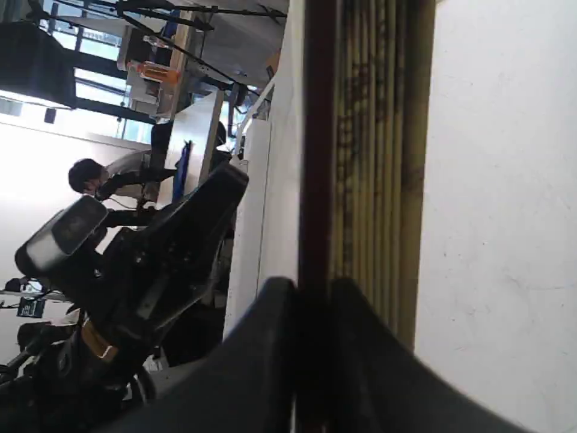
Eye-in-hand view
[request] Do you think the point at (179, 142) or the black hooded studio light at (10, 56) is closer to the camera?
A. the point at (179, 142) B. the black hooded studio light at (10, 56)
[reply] A. the point at (179, 142)
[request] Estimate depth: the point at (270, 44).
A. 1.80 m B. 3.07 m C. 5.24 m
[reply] B. 3.07 m
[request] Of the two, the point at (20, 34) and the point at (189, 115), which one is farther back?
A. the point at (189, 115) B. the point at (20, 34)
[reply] B. the point at (20, 34)
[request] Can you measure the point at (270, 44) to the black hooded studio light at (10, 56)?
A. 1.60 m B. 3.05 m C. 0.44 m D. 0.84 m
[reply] A. 1.60 m
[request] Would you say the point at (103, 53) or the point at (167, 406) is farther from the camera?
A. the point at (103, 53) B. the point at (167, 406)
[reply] A. the point at (103, 53)
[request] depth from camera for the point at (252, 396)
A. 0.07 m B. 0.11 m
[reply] A. 0.07 m
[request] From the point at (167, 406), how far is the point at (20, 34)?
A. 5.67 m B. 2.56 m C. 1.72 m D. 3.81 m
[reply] D. 3.81 m
